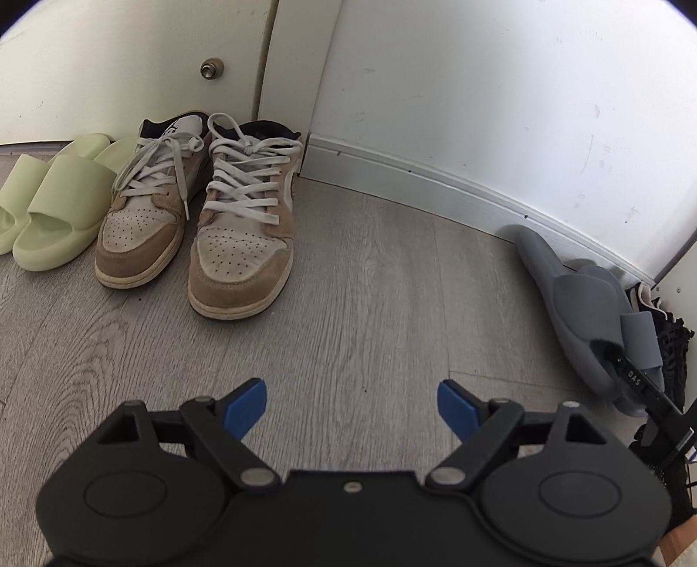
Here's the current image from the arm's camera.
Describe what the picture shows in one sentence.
An open black gripper with blue pads is above a gray wood-grain floor, with pale green slides and tan-and-white sneakers on the left and gray slides and some dark footwear on the right by a white wall.
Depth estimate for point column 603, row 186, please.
about 13.8in
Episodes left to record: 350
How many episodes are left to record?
There are 350 episodes left to record.
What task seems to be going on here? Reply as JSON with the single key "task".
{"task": "tidying or arranging footwear on the floor"}
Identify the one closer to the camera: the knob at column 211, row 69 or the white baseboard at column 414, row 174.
the knob
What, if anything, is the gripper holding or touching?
The gripper is not holding anything.
